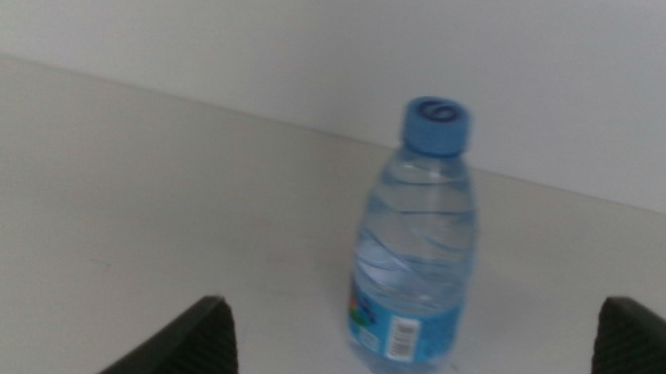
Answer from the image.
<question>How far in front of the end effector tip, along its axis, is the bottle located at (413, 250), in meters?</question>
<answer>0.164</answer>
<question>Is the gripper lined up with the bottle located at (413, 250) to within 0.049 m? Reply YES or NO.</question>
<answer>NO</answer>
